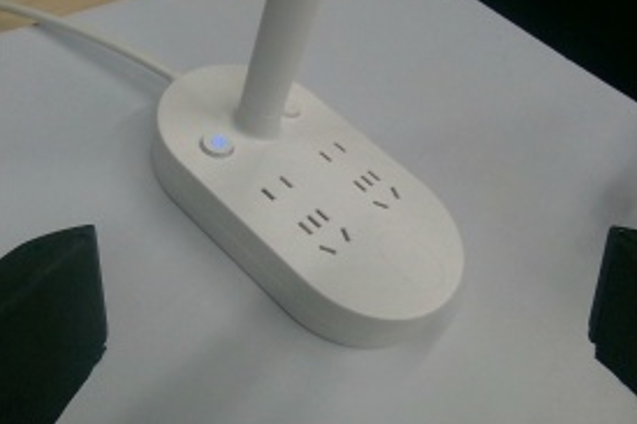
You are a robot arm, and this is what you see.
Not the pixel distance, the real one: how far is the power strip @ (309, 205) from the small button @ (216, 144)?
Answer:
0.053 metres.
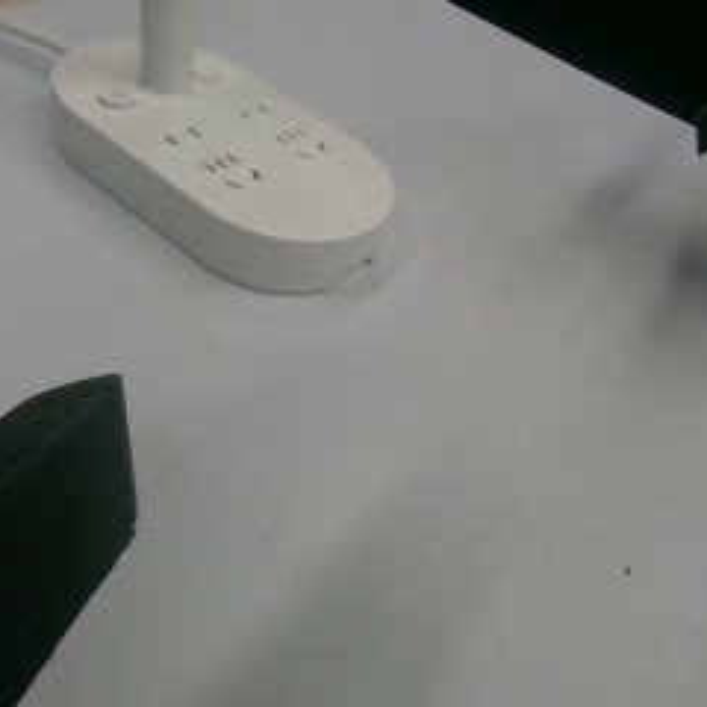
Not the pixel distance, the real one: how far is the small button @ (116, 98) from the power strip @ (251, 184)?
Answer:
0.077 metres.
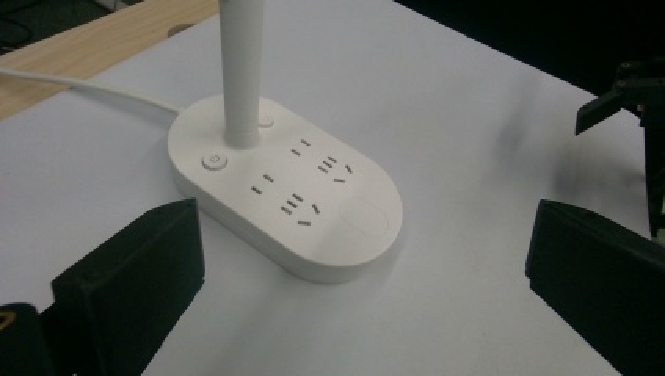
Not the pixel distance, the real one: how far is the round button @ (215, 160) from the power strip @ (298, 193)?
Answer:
0.060 metres.
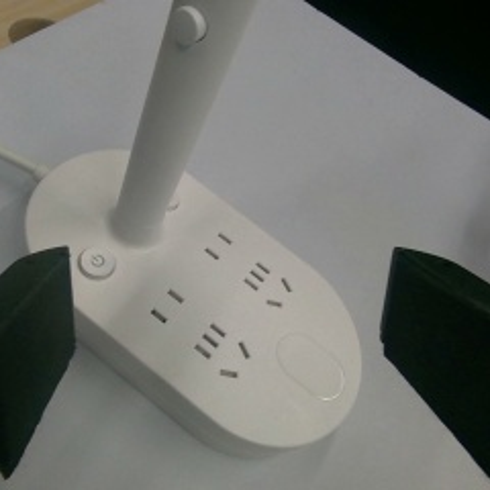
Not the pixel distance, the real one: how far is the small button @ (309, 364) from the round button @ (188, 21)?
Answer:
0.152 metres.
